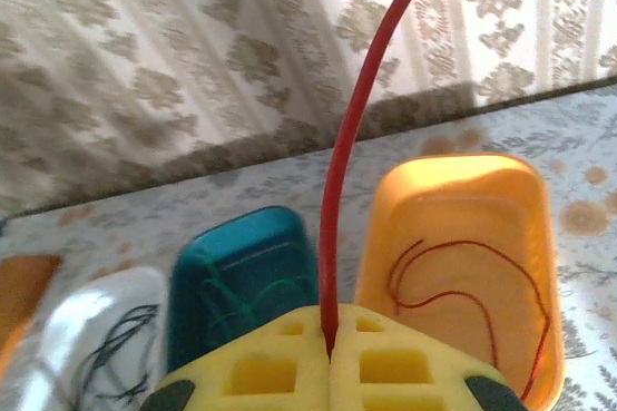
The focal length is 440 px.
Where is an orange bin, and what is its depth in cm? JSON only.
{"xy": [487, 198], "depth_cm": 46.8}
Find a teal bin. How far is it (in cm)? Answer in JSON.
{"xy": [246, 271], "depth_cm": 52.1}
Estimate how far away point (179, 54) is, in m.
0.52
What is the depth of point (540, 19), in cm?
47.2
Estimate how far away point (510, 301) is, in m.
0.40
